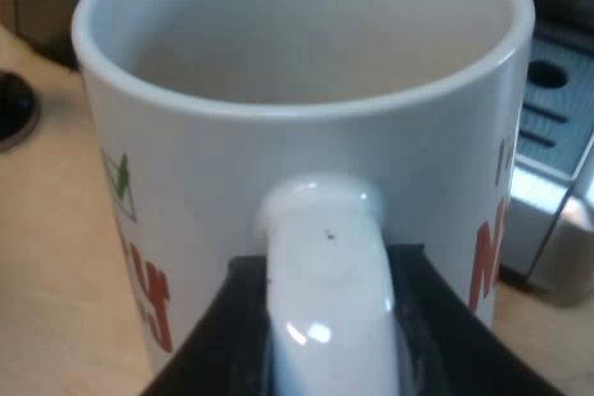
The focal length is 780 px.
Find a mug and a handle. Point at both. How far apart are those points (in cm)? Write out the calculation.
Mug: at (305, 82), depth ≈ 18.8 cm
Handle: at (328, 269), depth ≈ 9.8 cm
Offset across the image ≈ 2.9 cm
Depth offset = 18.8 − 9.8 = 9.0 cm
Straight-line distance = √(offset across the image² + depth offset²) = √(2.9² + 9.0²) = 9.5 cm
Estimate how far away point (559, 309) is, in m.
0.337
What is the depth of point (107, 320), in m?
0.326
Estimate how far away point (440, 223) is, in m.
0.137
